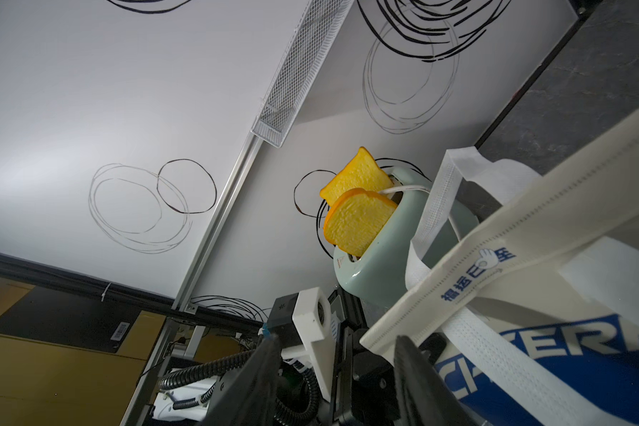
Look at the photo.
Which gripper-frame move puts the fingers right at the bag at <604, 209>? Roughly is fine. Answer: right: 127 millimetres; up: 37 millimetres; forward: 41 millimetres
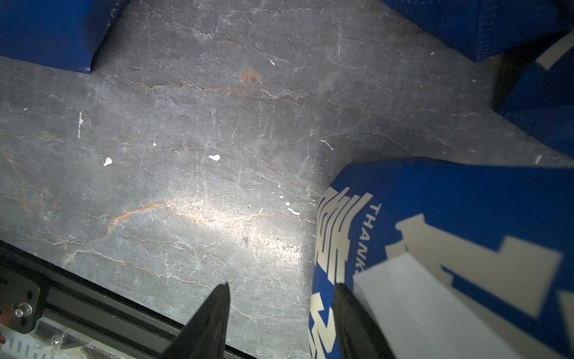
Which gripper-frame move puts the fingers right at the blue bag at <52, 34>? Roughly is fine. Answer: left: 169 millimetres; up: 111 millimetres; forward: 111 millimetres
